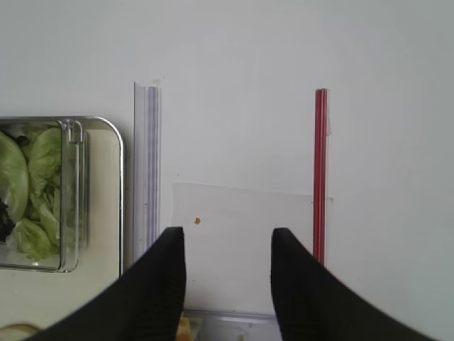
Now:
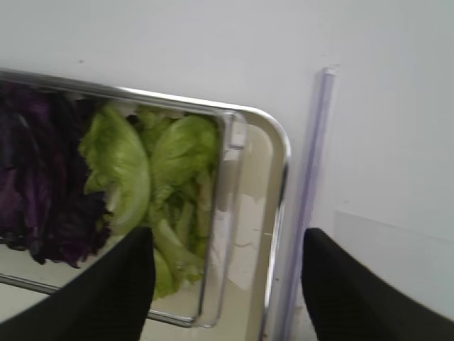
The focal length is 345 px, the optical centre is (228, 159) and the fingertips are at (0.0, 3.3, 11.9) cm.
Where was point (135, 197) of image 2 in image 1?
[19, 191]
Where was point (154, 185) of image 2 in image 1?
[33, 180]
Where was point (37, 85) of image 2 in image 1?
out of view
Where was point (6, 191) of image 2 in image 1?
out of view
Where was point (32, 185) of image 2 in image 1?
out of view
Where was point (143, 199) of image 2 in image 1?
[24, 192]
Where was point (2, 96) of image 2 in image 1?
out of view
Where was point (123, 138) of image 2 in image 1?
[8, 150]
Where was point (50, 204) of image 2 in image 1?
out of view
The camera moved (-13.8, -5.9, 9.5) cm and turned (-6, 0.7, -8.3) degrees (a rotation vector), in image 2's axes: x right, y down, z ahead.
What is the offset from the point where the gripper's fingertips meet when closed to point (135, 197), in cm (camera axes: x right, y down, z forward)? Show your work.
In image 1: (19, 191)
Lens distortion: small
With the camera's turn undone = (19, 191) rotated by (6, -0.7, 8.3) degrees = (13, 124)
Disparity in x = 13 - 135 = -122 px
Pixels from centre = 13 - 228 = -215 px
Depth = (focal length * move right - pixels from centre * move ahead) / disparity = (345 * (-13.8) - (-215) * 9.5) / (-122) = (-4761 - (-2042.5)) / (-122) = -2718.5 / (-122) = 22.3 cm
Right of the camera = (x - centre x) * depth / focal length = (135 - 228) * 22.3 / 345 = -6.0 cm
Down from the camera = (y - centre y) * depth / focal length = (197 - 159) * 22.3 / 345 = 2.5 cm
From the fingertips = (right, down, depth) - fingertips = (-6.0, 2.5, 22.3) - (0.0, 3.3, 11.9) = (-6.0, -0.8, 10.4) cm
Between the fingers? no
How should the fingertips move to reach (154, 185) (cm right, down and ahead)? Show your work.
In image 1: (33, 180)
Lens distortion: small
With the camera's turn undone = (33, 180) rotated by (6, -0.7, 8.3) degrees = (28, 115)
Disparity in x = 28 - 154 = -126 px
Pixels from centre = 28 - 228 = -200 px
Depth = (focal length * move right - pixels from centre * move ahead) / disparity = (345 * (-13.8) - (-200) * 9.5) / (-126) = (-4761 - (-1900)) / (-126) = -2861 / (-126) = 22.7 cm
Right of the camera = (x - centre x) * depth / focal length = (154 - 228) * 22.7 / 345 = -4.9 cm
Down from the camera = (y - centre y) * depth / focal length = (185 - 159) * 22.7 / 345 = 1.7 cm
From the fingertips = (right, down, depth) - fingertips = (-4.9, 1.7, 22.7) - (0.0, 3.3, 11.9) = (-4.9, -1.6, 10.8) cm
Between the fingers? no
